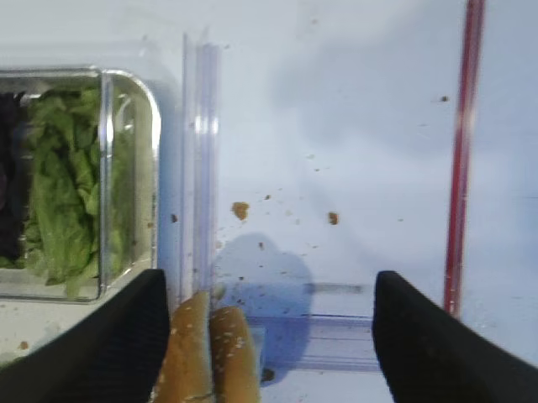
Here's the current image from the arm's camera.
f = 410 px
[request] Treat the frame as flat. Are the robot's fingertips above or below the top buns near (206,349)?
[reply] The robot's fingertips appear above the top buns near (206,349) in the frame.
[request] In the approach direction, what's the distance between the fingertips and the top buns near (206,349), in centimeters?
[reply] Approximately 5.8 cm.
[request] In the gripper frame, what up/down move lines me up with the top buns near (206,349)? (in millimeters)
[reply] It's 71 mm down in the gripper's frame.
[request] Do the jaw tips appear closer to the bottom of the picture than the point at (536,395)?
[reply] No.
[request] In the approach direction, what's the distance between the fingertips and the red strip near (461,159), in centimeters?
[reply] Approximately 15.3 cm.
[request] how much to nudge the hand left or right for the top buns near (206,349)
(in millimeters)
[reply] Something like 31 mm to the left.
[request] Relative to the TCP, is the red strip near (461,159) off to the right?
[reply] yes
